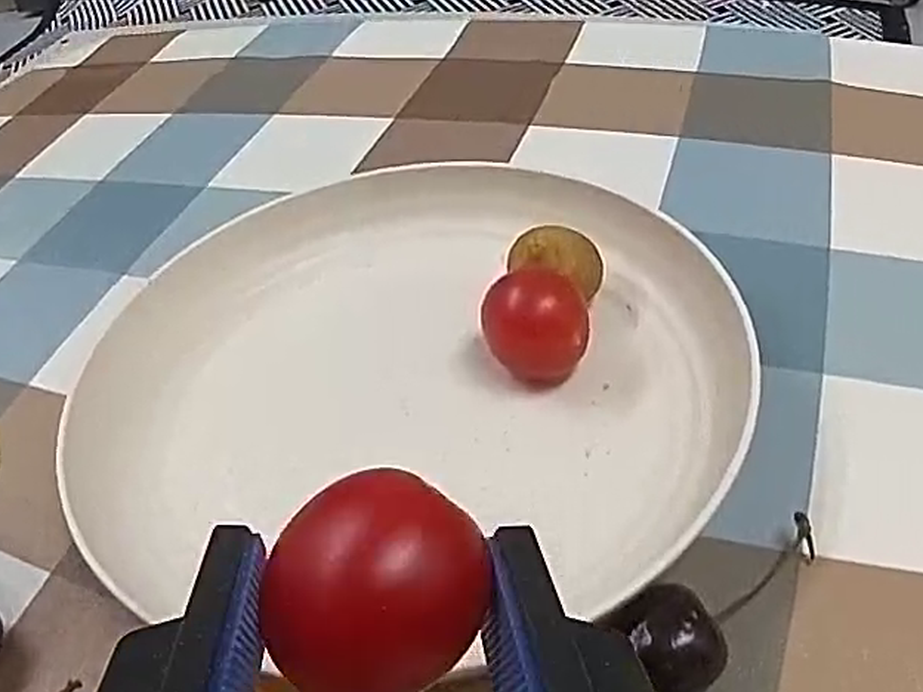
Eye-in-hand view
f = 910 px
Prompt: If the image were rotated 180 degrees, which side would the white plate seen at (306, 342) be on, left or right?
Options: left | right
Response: right

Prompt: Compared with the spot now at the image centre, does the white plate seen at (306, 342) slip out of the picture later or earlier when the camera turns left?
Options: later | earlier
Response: later

